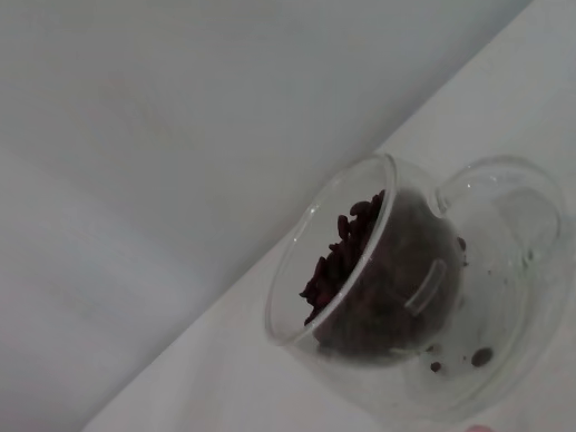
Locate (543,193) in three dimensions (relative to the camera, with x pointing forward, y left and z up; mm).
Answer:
(259, -97, 9)

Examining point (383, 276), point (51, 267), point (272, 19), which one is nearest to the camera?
point (383, 276)

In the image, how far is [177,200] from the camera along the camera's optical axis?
1.713 ft

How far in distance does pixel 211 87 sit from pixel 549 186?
25.9cm

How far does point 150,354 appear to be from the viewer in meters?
0.655

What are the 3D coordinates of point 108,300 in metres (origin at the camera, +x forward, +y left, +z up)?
(0.610, 0.161, -0.076)

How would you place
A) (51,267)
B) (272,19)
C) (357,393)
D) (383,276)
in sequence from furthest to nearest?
(51,267) > (272,19) > (357,393) > (383,276)

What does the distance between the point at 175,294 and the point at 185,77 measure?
0.714 ft

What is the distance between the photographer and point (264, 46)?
0.429m

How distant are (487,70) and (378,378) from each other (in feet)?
0.588

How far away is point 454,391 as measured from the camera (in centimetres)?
23.6

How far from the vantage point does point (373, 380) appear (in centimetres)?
28.1

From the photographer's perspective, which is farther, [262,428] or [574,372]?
[262,428]

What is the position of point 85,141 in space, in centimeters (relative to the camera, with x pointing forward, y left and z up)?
(49.7, 14.9, 5.5)

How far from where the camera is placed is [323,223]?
0.256 metres

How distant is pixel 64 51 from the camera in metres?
0.451

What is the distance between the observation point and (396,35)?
409mm

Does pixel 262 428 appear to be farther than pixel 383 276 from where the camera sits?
Yes

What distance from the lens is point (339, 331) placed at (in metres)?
0.203

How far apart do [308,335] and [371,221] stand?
5.2 cm

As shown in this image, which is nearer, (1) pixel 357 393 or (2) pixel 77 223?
(1) pixel 357 393

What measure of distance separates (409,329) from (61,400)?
618mm

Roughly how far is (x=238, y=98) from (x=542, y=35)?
0.202 meters
